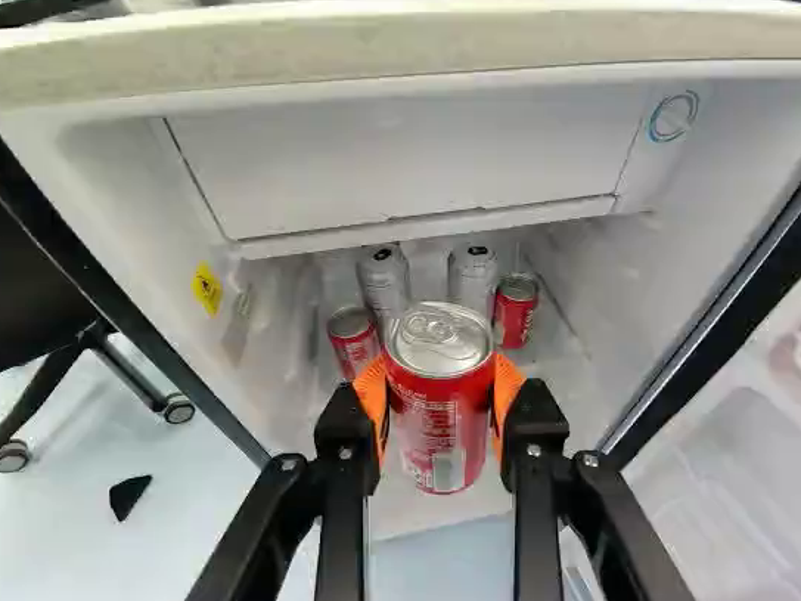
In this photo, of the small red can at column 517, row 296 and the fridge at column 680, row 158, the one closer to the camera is the fridge.
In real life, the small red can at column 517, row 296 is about 10.7 centimeters long.
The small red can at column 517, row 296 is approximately 5.2 centimeters in width.
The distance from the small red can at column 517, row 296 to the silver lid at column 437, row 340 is 30.2 centimeters.
